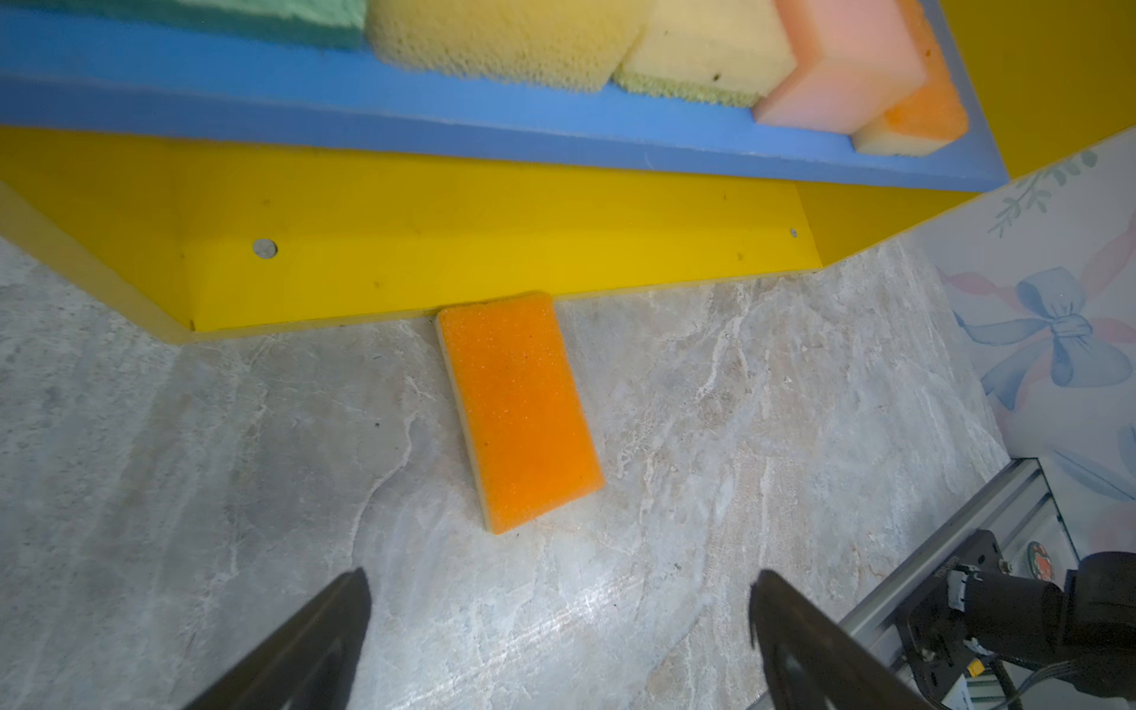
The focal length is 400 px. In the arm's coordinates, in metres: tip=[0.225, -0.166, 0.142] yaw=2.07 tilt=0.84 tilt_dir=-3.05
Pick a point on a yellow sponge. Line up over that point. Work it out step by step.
Yellow sponge: pixel (562, 45)
Going straight down, the gripper lands at: (452, 537)
Offset right in the picture ≈ -0.009 m (measured parallel to the ground, though from here the point appears right of the landing spot)
Offset up in the picture ≈ 0.125 m
Picture right, in the arm's axes = (cos(yaw), sin(yaw)) = (cos(2.07), sin(2.07)) = (-0.479, 0.878)
Picture up, in the arm's axes = (-sin(yaw), cos(yaw)) = (-0.878, -0.479)
Move = offset right × picture right + offset up × picture up = -0.009 × (-0.479, 0.878) + 0.125 × (-0.878, -0.479) = (-0.105, -0.068) m
Target = tip + move = (0.225, -0.166) + (-0.105, -0.068) = (0.120, -0.234) m
Distance to move = √((-0.105)² + (-0.068)²) = 0.125 m
Already lined up (within 0.02 m)? 0.125 ≥ 0.02, so no
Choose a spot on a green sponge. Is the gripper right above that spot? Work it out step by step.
Green sponge: pixel (321, 25)
Going straight down, the gripper lands at: (452, 537)
Offset right in the picture ≈ -0.062 m
Offset up in the picture ≈ 0.111 m
Picture right, in the arm's axes = (cos(yaw), sin(yaw)) = (cos(2.07), sin(2.07)) = (-0.479, 0.878)
Picture up, in the arm's axes = (-sin(yaw), cos(yaw)) = (-0.878, -0.479)
Move = offset right × picture right + offset up × picture up = -0.062 × (-0.479, 0.878) + 0.111 × (-0.878, -0.479) = (-0.068, -0.108) m
Target = tip + move = (0.225, -0.166) + (-0.068, -0.108) = (0.157, -0.274) m
Distance to move = √((-0.068)² + (-0.108)²) = 0.128 m
Lined up (within 0.02 m)? 0.128 ≥ 0.02, so no
